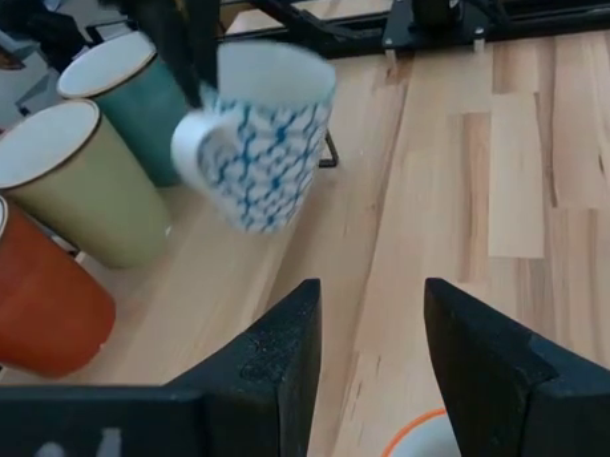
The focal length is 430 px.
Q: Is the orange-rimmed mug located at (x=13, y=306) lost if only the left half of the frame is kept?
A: No
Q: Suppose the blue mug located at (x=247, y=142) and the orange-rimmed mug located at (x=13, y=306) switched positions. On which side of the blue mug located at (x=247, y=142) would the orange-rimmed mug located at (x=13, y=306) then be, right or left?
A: Right
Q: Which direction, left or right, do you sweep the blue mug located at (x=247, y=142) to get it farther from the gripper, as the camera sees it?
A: Left
